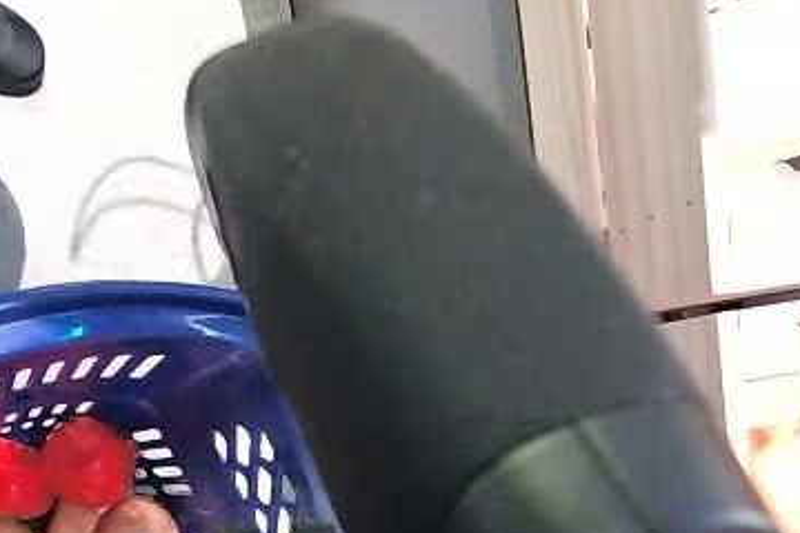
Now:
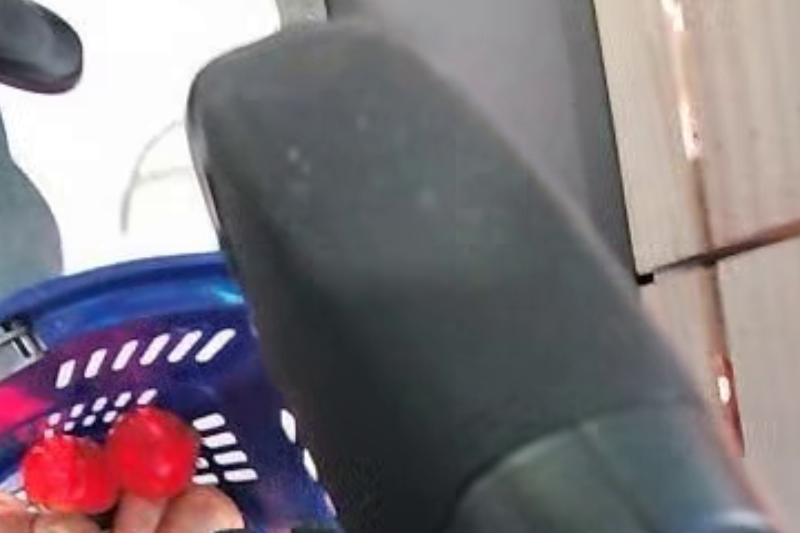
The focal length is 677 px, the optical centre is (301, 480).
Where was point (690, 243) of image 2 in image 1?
hidden
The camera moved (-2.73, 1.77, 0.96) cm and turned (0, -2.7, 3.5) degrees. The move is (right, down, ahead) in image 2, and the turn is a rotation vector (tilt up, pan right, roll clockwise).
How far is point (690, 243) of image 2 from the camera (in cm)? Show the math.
Same point in image 1: hidden, so can't triangulate
Estimated depth ~ 30.4 cm
